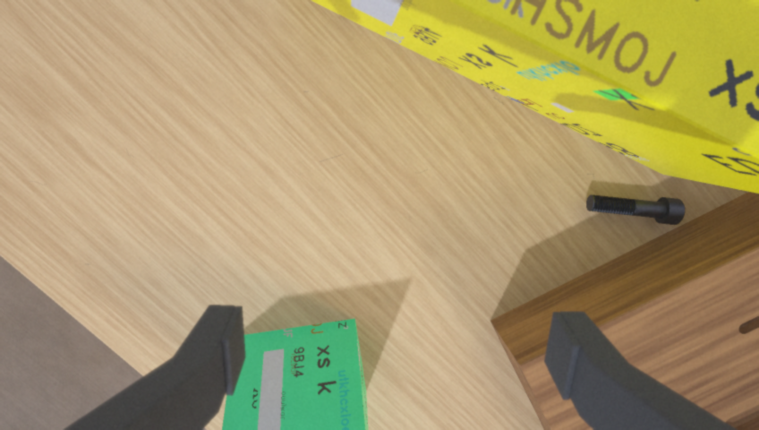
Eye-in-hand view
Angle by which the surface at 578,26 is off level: 0 deg
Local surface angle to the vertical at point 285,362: 26 deg
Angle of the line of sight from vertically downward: 11 deg
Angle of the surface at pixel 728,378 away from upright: 90 deg
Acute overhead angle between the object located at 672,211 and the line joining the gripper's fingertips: 5 deg
